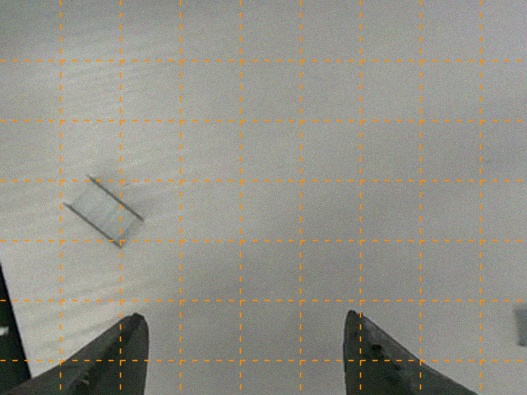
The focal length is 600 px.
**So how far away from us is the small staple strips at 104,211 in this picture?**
20.8 cm

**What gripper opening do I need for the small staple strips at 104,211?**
1.3 cm

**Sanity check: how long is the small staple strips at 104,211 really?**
2.2 cm

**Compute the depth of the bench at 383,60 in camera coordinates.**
22.1 cm

